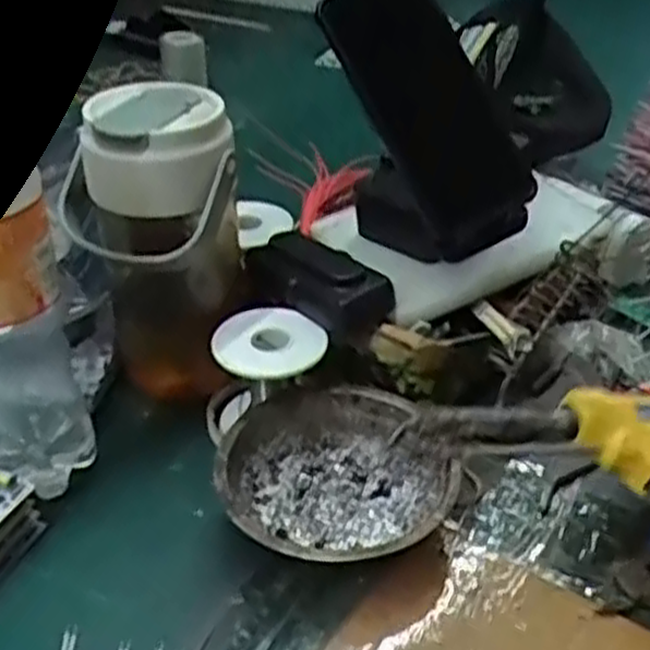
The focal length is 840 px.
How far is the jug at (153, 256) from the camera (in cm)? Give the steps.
Edges: (141, 80), (164, 399)
Actual size ~ 18.7 cm
Size in pixels = sqrt((164 - 141)**2 + (399 - 80)**2) = 320 px
Depth = focal length * actual size / size in pixels = 840 * 18.7 / 320 = 49.1 cm
